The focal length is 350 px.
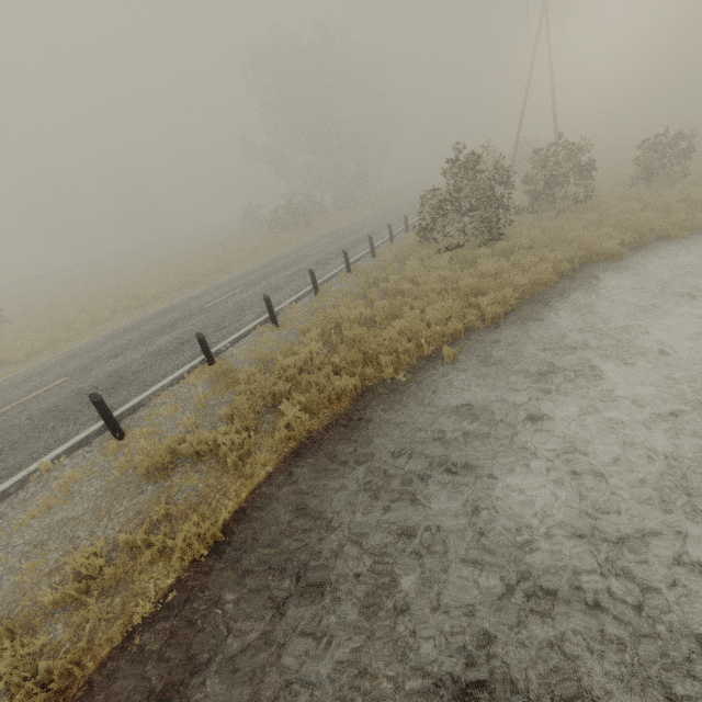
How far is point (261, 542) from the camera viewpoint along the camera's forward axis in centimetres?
453

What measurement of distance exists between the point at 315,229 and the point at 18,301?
23928 mm

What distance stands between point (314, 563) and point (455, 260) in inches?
444

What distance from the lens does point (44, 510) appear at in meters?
5.57

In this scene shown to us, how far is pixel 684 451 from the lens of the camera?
15.0ft

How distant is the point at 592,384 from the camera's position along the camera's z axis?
6.05 meters

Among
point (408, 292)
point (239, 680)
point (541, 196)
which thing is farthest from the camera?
point (541, 196)

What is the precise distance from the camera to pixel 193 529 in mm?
4273

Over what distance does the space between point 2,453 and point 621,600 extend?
10160mm

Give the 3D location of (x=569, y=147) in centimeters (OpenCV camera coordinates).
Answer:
(918, -854, 1473)

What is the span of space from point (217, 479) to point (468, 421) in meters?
4.14

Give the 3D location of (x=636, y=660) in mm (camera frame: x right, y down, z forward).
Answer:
(2379, 2579, 2922)

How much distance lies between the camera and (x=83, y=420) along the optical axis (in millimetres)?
7590

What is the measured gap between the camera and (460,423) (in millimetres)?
5785

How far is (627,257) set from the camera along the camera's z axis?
10.7 m

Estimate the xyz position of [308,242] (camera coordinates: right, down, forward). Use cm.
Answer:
(-284, -727, 2362)

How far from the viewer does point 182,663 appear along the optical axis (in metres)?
3.51

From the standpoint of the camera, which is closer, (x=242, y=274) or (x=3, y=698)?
(x=3, y=698)

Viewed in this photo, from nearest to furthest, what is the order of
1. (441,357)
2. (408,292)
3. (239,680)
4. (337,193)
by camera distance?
(239,680), (441,357), (408,292), (337,193)

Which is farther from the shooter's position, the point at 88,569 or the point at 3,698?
the point at 88,569

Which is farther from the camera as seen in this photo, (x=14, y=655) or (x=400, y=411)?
(x=400, y=411)
